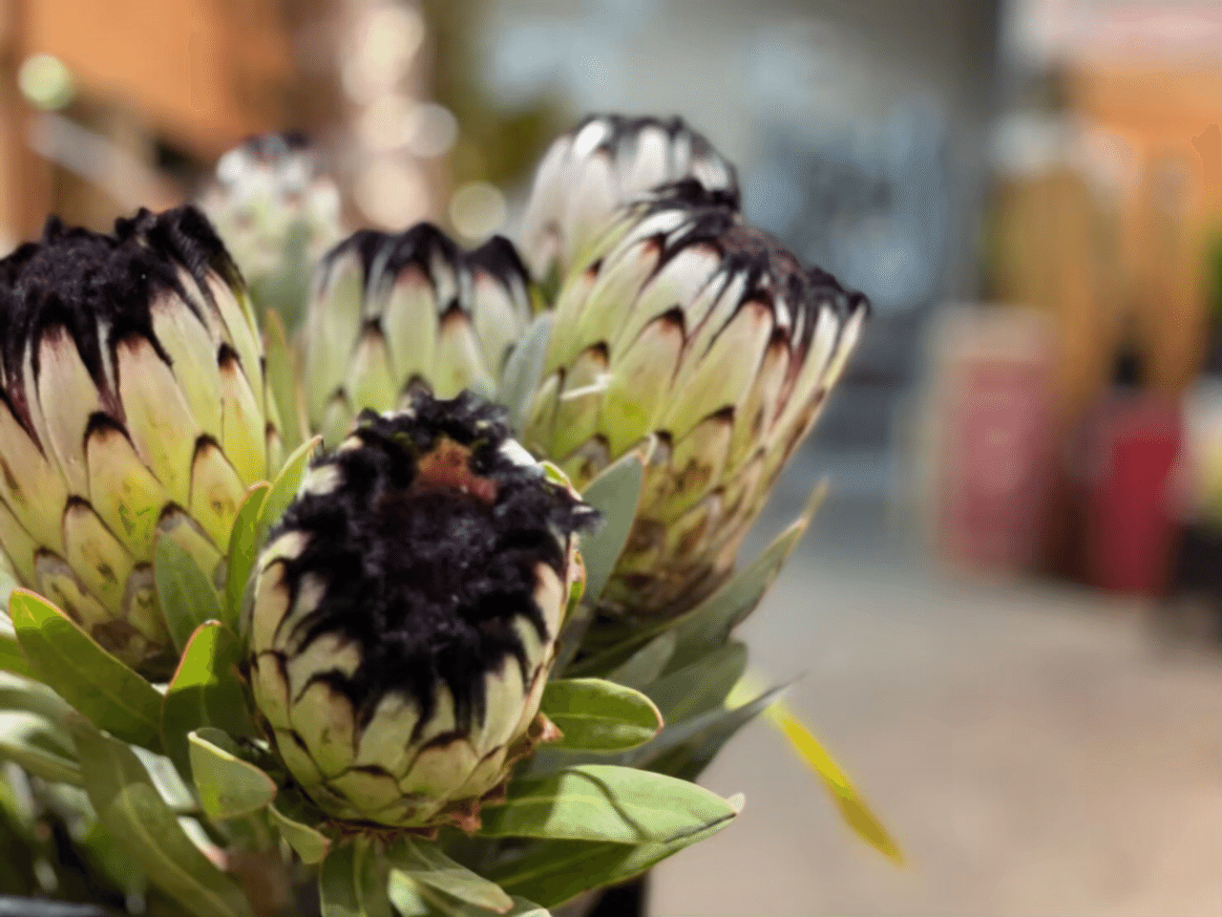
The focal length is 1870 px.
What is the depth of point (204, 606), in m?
0.394
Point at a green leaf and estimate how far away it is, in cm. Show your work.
Pixel: (603, 806)
Endpoints: (481, 811), (728, 806)
Apparent size = √((728 − 481)² + (811 − 806)²) = 247 px
Real size ≈ 5.1 cm
Depth = focal length × real size / apparent size = 1870 × 5.1 / 247 = 38.6 cm
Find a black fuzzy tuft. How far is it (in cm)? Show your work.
Pixel: (428, 557)
Endpoints: (369, 715), (470, 393)
Apparent size = √((470 − 369)² + (715 − 393)²) = 337 px
Real size ≈ 6.5 cm
Depth = focal length × real size / apparent size = 1870 × 6.5 / 337 = 36.1 cm
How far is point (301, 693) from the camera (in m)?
0.357
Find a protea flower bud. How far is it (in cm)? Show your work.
Pixel: (413, 612)
Endpoints: (366, 821), (468, 393)
Apparent size = √((468 − 366)² + (821 − 393)²) = 440 px
Real size ≈ 8.4 cm
Depth = focal length × real size / apparent size = 1870 × 8.4 / 440 = 35.7 cm
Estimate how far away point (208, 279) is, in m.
0.388
